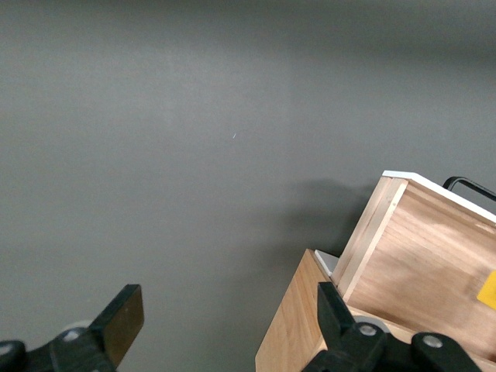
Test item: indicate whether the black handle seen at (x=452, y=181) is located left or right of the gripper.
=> From the hand's current position, the black handle seen at (x=452, y=181) is to the right.
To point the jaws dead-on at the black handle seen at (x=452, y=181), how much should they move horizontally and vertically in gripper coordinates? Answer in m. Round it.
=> To center the black handle seen at (x=452, y=181) on the tool axis, the gripper moves 0.29 metres to the right and 0.05 metres up.
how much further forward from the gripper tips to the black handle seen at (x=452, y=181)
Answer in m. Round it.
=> For the fingertips to be even with the black handle seen at (x=452, y=181), the arm must advance 0.26 metres.
